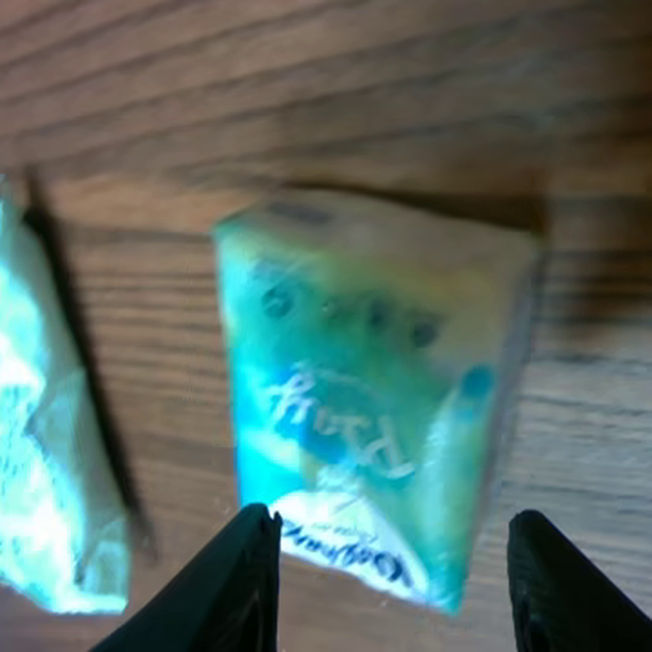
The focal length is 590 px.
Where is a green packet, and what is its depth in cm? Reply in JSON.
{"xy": [375, 290], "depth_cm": 8.8}
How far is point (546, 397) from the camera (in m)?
0.119
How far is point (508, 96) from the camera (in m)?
0.095
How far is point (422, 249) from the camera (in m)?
0.093
